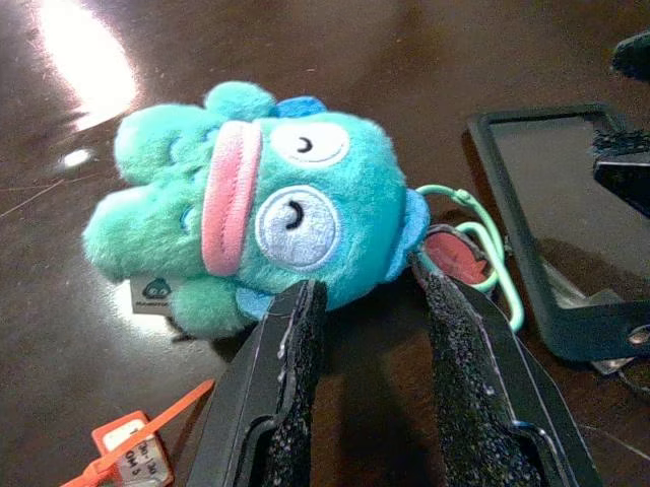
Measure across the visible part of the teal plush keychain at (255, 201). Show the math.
Physical size ≈ 9.1 cm
Endpoints: (82, 246), (398, 165)
Size in the image = √((398 - 82)² + (246 - 165)²) = 326 px
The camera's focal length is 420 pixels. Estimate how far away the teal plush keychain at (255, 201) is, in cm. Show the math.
Depth = focal length · physical size / size in the image = 420 · 9.1 / 326 = 11.7 cm
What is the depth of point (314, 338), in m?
0.096
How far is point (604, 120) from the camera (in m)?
0.188
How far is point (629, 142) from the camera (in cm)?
12.7
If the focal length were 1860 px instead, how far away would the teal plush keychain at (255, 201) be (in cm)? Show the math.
Depth = focal length · physical size / size in the image = 1860 · 9.1 / 326 = 51.9 cm
